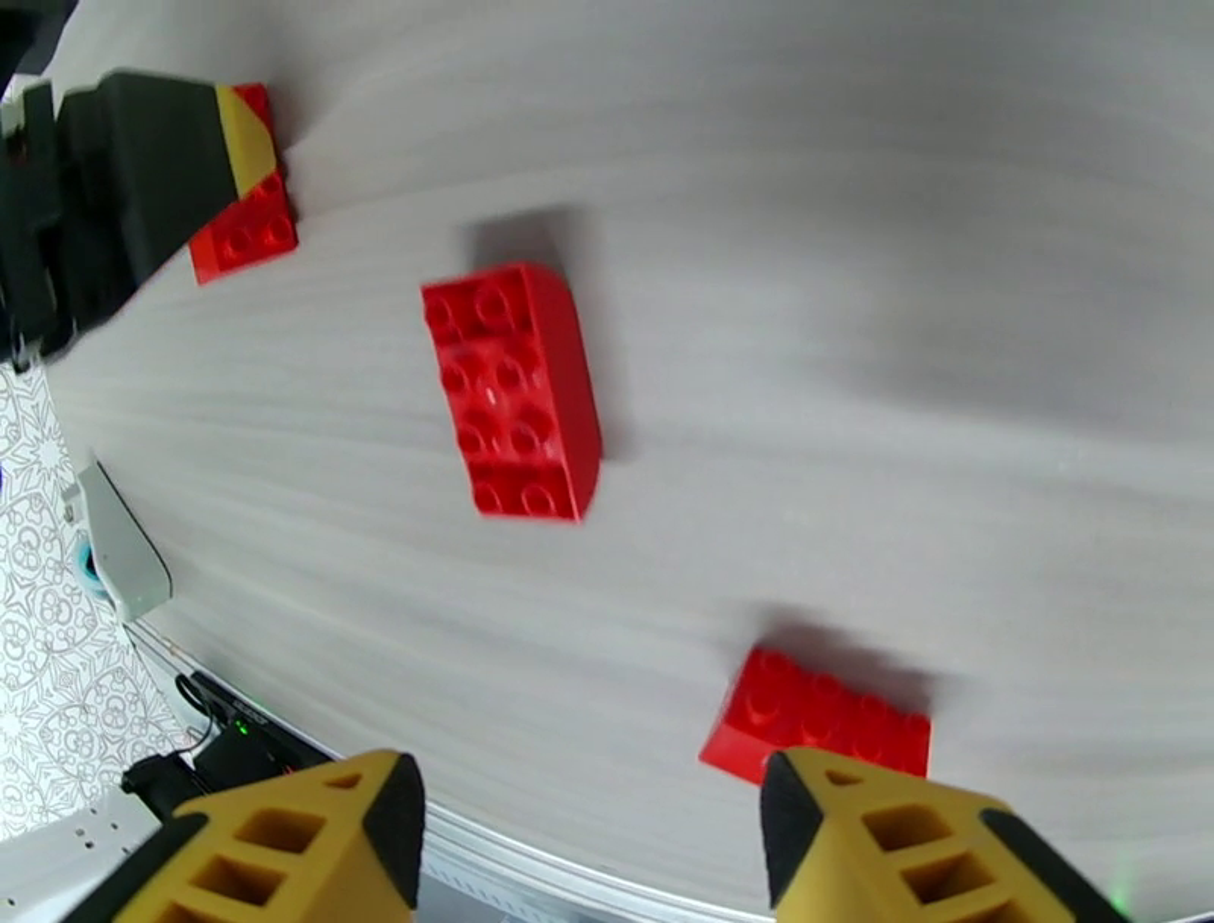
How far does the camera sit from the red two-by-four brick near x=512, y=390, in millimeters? 145 millimeters
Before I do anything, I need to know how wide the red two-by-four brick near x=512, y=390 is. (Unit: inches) 1.4 inches
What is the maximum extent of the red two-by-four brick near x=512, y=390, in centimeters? 6.1 centimeters
